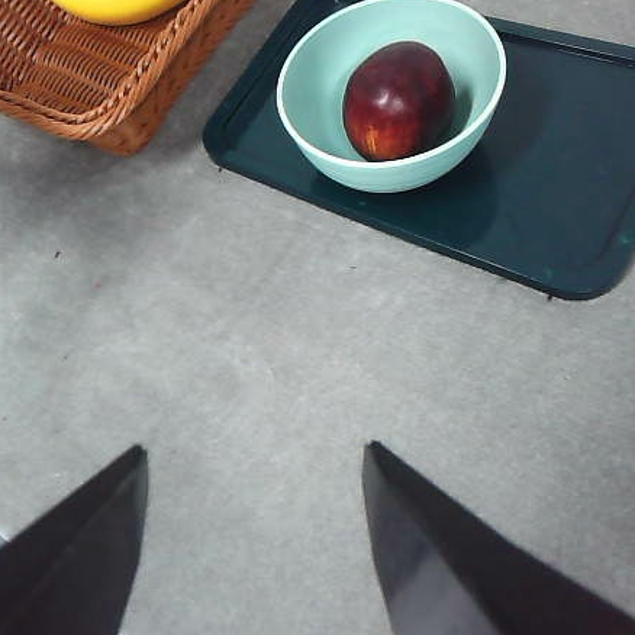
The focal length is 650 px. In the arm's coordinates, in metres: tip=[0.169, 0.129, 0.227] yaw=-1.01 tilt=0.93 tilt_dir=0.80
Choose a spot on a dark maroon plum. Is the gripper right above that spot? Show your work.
Dark maroon plum: pixel (396, 99)
Where the gripper would land: (393, 595)
Offset right in the picture: about 0.034 m
Offset up in the picture: about 0.234 m
Picture right, in the arm's axes = (cos(yaw), sin(yaw)) = (cos(-1.01), sin(-1.01)) = (0.532, -0.847)
Picture up, in the arm's axes = (-sin(yaw), cos(yaw)) = (0.847, 0.532)
Move = offset right * picture right + offset up * picture up = 0.034 * (0.532, -0.847) + 0.234 * (0.847, 0.532) = (0.216, 0.096) m
Target = tip + move = (0.169, 0.129) + (0.216, 0.096) = (0.385, 0.225) m
Distance to move = sqrt(0.216^2 + 0.096^2) = 0.236 m
Lined up (within 0.02 m)? 0.236 >= 0.02, so no
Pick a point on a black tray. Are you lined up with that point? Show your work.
Black tray: pixel (589, 180)
Where the gripper would land: (393, 595)
Offset right in the picture: about 0.127 m
Offset up in the picture: about 0.204 m
Picture right, in the arm's axes = (cos(yaw), sin(yaw)) = (cos(-1.01), sin(-1.01)) = (0.532, -0.847)
Picture up, in the arm's axes = (-sin(yaw), cos(yaw)) = (0.847, 0.532)
Move = offset right * picture right + offset up * picture up = 0.127 * (0.532, -0.847) + 0.204 * (0.847, 0.532) = (0.240, 0.001) m
Target = tip + move = (0.169, 0.129) + (0.240, 0.001) = (0.409, 0.130) m
Distance to move = sqrt(0.240^2 + 0.001^2) = 0.240 m
Lined up (within 0.02 m)? 0.240 >= 0.02, so no
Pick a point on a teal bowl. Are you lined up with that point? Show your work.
Teal bowl: pixel (316, 125)
Where the gripper would land: (393, 595)
Offset right in the picture: about -0.014 m
Offset up in the picture: about 0.253 m
Picture right, in the arm's axes = (cos(yaw), sin(yaw)) = (cos(-1.01), sin(-1.01)) = (0.532, -0.847)
Picture up, in the arm's axes = (-sin(yaw), cos(yaw)) = (0.847, 0.532)
Move = offset right * picture right + offset up * picture up = -0.014 * (0.532, -0.847) + 0.253 * (0.847, 0.532) = (0.207, 0.146) m
Target = tip + move = (0.169, 0.129) + (0.207, 0.146) = (0.376, 0.275) m
Distance to move = sqrt(0.207^2 + 0.146^2) = 0.253 m
Lined up (within 0.02 m)? 0.253 >= 0.02, so no
